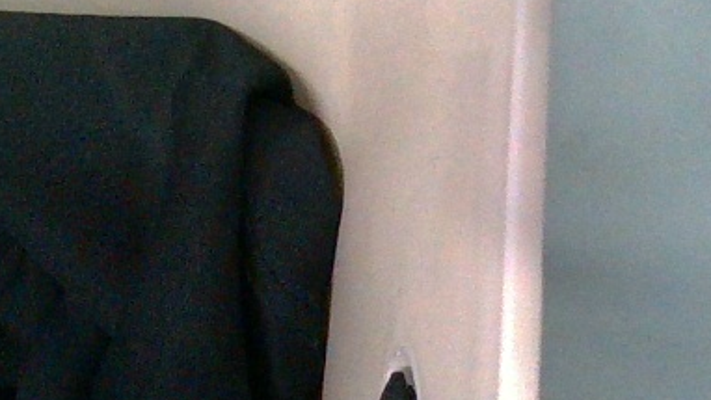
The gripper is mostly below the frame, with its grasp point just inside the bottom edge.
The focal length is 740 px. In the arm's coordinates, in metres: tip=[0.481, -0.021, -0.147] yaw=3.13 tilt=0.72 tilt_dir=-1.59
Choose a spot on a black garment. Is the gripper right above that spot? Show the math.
Black garment: at (80, 226)
Where the gripper would land: (350, 382)
Gap right in the image ≈ -0.075 m
Gap up in the image ≈ 0.040 m
Image right, in the arm's axes = (cos(yaw), sin(yaw)) = (cos(3.13), sin(3.13)) = (-1.000, 0.012)
Image up, in the arm's axes = (-sin(yaw), cos(yaw)) = (-0.012, -1.000)
Move = gap right × image right + gap up × image up = -0.075 × (-1.000, 0.012) + 0.040 × (-0.012, -1.000) = (0.075, -0.041) m
New position = tip + move = (0.481, -0.021) + (0.075, -0.041) = (0.556, -0.062) m
Length of the move = √(0.075² + (-0.041)²) = 0.085 m
Lined up (within 0.02 m)? 0.085 ≥ 0.02, so no
